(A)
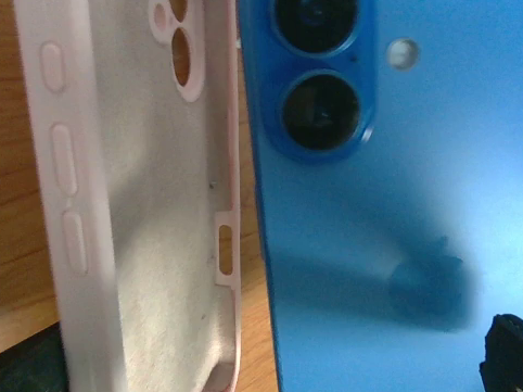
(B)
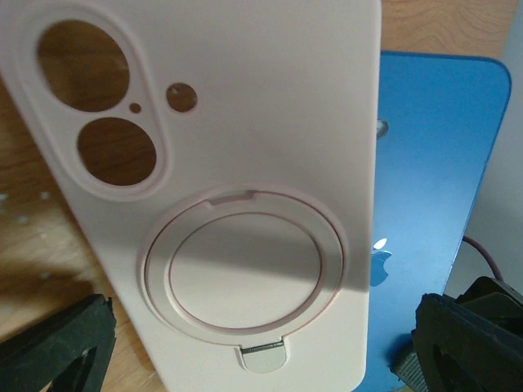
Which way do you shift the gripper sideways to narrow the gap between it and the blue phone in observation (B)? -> right
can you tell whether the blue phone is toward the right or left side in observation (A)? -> right
